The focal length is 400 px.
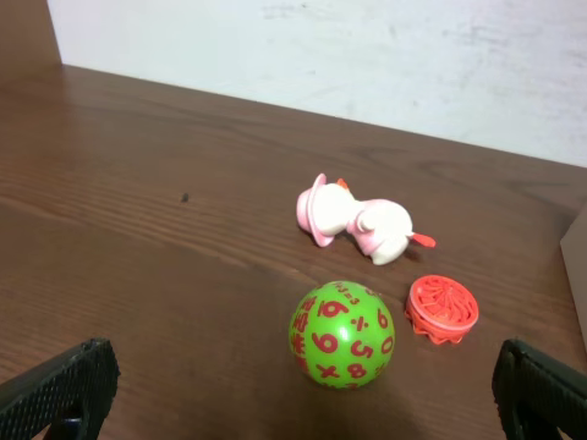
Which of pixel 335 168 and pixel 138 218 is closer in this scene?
pixel 138 218

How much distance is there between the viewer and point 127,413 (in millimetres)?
234

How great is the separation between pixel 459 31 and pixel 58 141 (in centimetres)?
51.7

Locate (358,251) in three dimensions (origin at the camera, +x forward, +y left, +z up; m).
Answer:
(0.370, -0.061, -0.029)

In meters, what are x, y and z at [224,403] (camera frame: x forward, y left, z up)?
(0.244, 0.043, -0.113)

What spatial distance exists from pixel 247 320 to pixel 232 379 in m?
0.05

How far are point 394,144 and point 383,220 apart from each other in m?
0.25

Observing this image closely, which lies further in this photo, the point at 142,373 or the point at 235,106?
the point at 235,106

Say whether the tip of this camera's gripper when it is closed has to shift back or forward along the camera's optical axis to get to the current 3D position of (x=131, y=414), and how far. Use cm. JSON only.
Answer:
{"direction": "forward", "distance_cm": 13.8}

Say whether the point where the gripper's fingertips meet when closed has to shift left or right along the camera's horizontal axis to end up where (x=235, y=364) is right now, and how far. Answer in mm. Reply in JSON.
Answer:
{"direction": "left", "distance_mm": 39}

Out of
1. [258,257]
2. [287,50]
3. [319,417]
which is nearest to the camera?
[319,417]

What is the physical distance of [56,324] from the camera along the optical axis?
0.28m

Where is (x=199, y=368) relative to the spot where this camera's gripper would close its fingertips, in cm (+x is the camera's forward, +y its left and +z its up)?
(16.6, 6.2, -6.4)

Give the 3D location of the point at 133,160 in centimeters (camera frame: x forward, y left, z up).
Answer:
(45.6, 18.3, 6.8)

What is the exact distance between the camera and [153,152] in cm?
47.6

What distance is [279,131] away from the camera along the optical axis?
55.2cm

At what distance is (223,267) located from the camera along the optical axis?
0.34 meters

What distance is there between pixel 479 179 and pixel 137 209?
410mm

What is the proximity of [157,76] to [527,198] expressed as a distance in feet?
1.89

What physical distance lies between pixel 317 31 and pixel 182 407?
0.50m

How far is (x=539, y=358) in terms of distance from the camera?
0.261ft

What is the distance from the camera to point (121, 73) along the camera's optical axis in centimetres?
66.1

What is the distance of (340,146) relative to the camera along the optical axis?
537 mm

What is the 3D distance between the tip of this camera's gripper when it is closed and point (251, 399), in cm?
17.4

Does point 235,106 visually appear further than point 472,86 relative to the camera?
Yes

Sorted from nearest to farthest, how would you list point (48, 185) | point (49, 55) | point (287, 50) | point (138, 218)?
point (138, 218) < point (48, 185) < point (287, 50) < point (49, 55)

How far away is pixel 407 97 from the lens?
568mm
